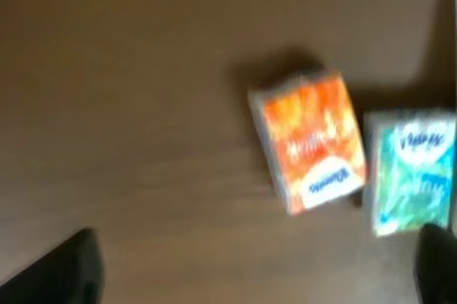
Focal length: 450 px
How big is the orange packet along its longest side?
About 78 millimetres, I think.
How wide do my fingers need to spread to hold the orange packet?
About 55 millimetres.
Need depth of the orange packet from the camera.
I'd estimate 258 millimetres.
